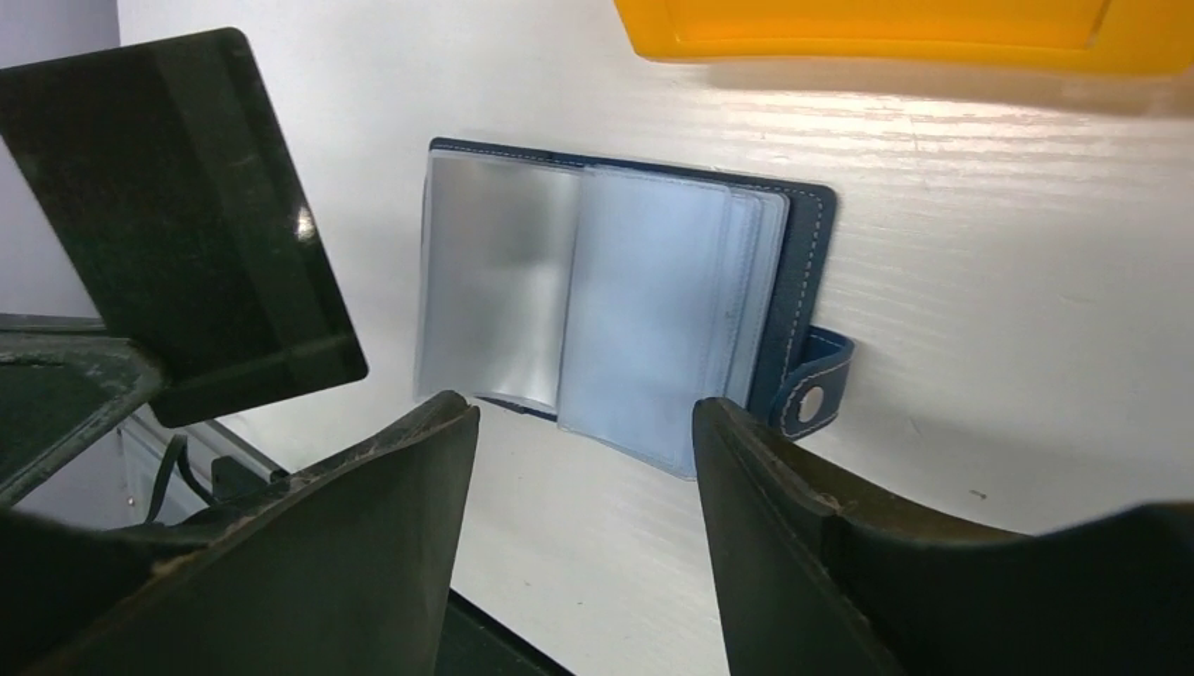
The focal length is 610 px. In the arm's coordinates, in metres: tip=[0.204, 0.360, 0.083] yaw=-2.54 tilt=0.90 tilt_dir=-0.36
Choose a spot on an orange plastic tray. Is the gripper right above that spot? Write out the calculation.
Orange plastic tray: pixel (1104, 35)
Going straight down, the gripper lands at: (691, 367)
Gap right in the picture ≈ 0.092 m
Gap up in the picture ≈ 0.080 m
Picture right, in the arm's axes = (cos(yaw), sin(yaw)) = (cos(-2.54), sin(-2.54)) = (-0.824, -0.566)
Picture up, in the arm's axes = (-sin(yaw), cos(yaw)) = (0.566, -0.824)
Move = gap right × picture right + gap up × picture up = 0.092 × (-0.824, -0.566) + 0.080 × (0.566, -0.824) = (-0.031, -0.118) m
Target = tip + move = (0.204, 0.360) + (-0.031, -0.118) = (0.173, 0.242) m
Length of the move = √((-0.031)² + (-0.118)²) = 0.122 m
Lined up (within 0.02 m)? 0.122 ≥ 0.02, so no
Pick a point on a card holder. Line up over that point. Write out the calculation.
Card holder: pixel (624, 273)
Going straight down, the gripper lands at: (691, 367)
Gap right in the picture ≈ -0.028 m
Gap up in the picture ≈ 0.029 m
Picture right, in the arm's axes = (cos(yaw), sin(yaw)) = (cos(-2.54), sin(-2.54)) = (-0.824, -0.566)
Picture up, in the arm's axes = (-sin(yaw), cos(yaw)) = (0.566, -0.824)
Move = gap right × picture right + gap up × picture up = -0.028 × (-0.824, -0.566) + 0.029 × (0.566, -0.824) = (0.039, -0.008) m
Target = tip + move = (0.204, 0.360) + (0.039, -0.008) = (0.243, 0.352) m
Length of the move = √(0.039² + (-0.008)²) = 0.040 m
Lined up to begin with (within 0.02 m)? 0.040 ≥ 0.02, so no
